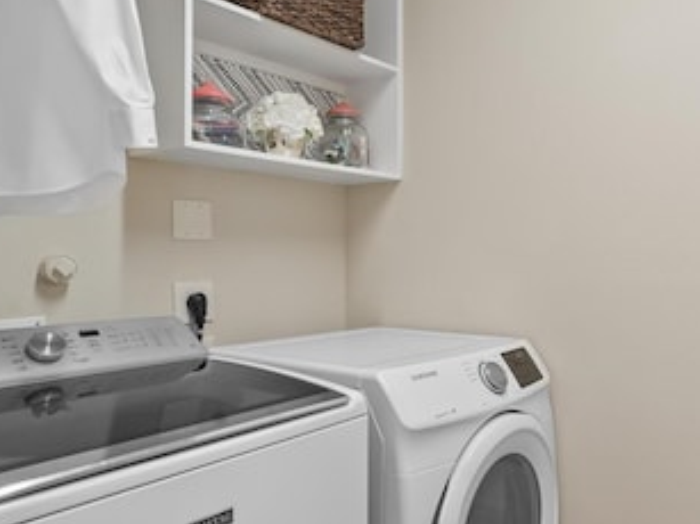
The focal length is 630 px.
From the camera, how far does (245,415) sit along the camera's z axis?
112 cm

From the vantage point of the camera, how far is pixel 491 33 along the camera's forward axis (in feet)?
6.05

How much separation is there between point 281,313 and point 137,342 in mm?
634

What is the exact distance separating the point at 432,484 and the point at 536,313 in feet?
2.13

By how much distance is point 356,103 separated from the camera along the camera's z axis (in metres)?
2.22

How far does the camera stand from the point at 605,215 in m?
1.59

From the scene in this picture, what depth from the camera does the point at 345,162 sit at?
2.03m

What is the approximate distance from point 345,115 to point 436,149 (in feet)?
0.98

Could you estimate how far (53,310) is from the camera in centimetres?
164

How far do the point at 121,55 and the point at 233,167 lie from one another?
0.69 meters

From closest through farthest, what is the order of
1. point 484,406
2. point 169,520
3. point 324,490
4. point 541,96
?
point 169,520 < point 324,490 < point 484,406 < point 541,96

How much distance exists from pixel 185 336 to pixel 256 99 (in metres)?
0.77

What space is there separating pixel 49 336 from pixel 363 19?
4.20 ft

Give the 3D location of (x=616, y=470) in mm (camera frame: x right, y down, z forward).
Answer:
(707, 554, 1567)

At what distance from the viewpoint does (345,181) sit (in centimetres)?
215

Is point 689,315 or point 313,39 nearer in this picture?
point 689,315

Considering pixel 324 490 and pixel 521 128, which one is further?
pixel 521 128

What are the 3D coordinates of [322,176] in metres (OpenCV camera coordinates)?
(-0.07, -0.27, 2.05)

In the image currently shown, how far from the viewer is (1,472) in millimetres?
900

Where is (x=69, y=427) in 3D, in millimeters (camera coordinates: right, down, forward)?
(-414, 255, 1078)

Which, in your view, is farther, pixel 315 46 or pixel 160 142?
pixel 315 46

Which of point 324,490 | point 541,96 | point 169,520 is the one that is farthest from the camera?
point 541,96

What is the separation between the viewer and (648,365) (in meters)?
1.50
